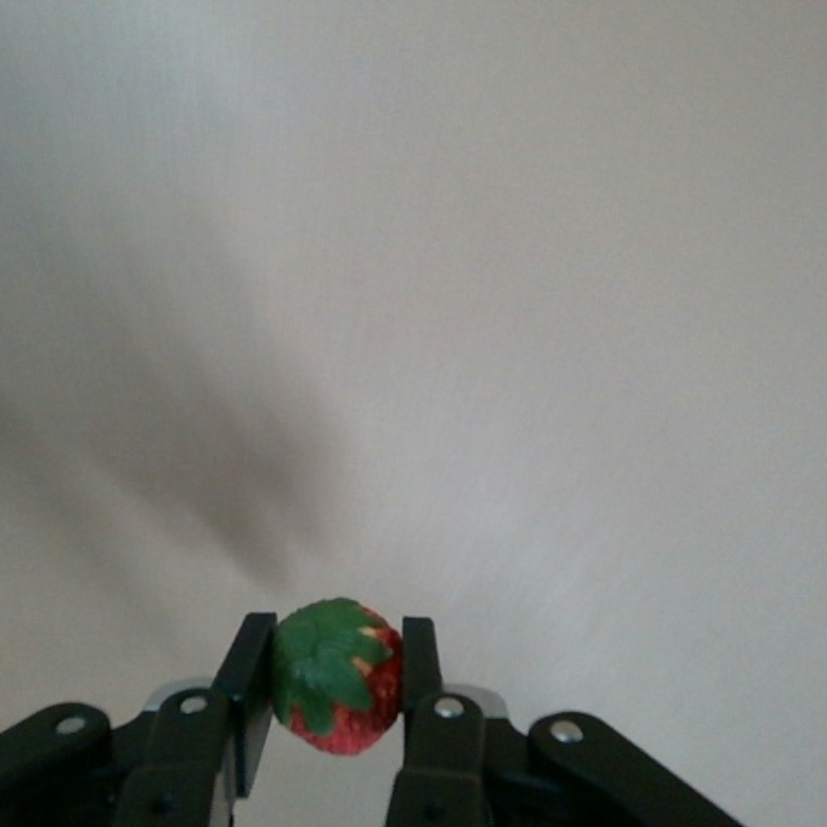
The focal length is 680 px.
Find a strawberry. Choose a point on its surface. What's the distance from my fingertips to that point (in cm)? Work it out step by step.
Where the fingertips would meet: at (338, 681), depth ~ 16.4 cm
Strawberry: at (335, 697), depth ~ 12.9 cm
Ahead = object depth - fingertip depth = 12.9 - 16.4 = -3.5 cm
Right of the fingertips ~ 0.2 cm
Down from the fingertips ~ -1.0 cm
Total distance = sqrt(ahead**2 + right**2 + down**2) = sqrt((-3.5)**2 + 0.2**2 + (-1.0)**2) = 3.6 cm
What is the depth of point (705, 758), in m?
0.246
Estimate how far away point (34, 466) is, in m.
0.197
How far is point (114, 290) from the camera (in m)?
0.193
